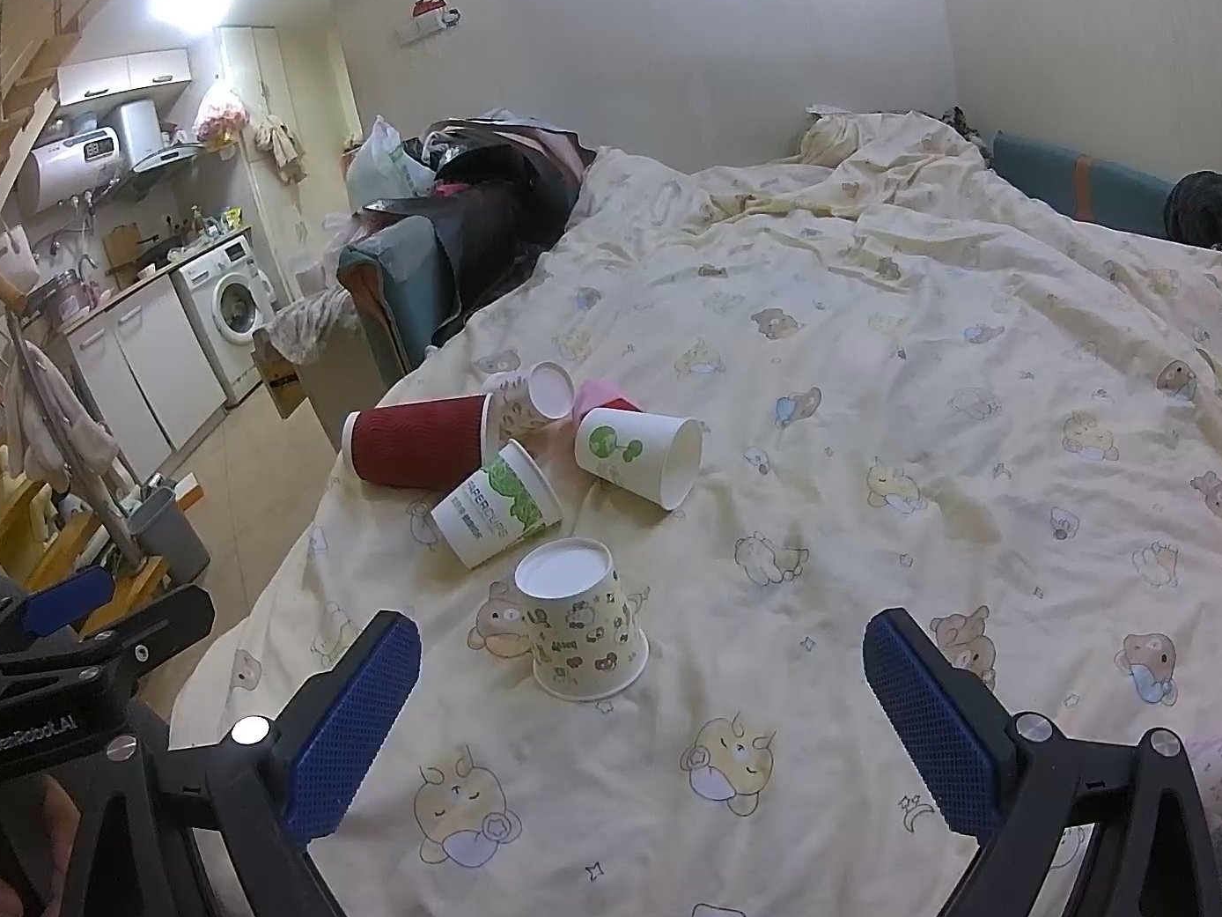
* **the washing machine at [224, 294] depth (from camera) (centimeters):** 214.0
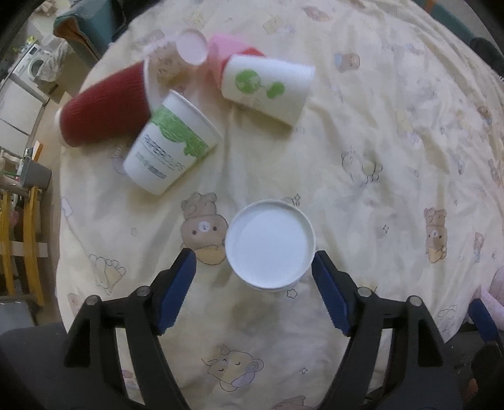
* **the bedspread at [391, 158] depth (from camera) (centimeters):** 18.9
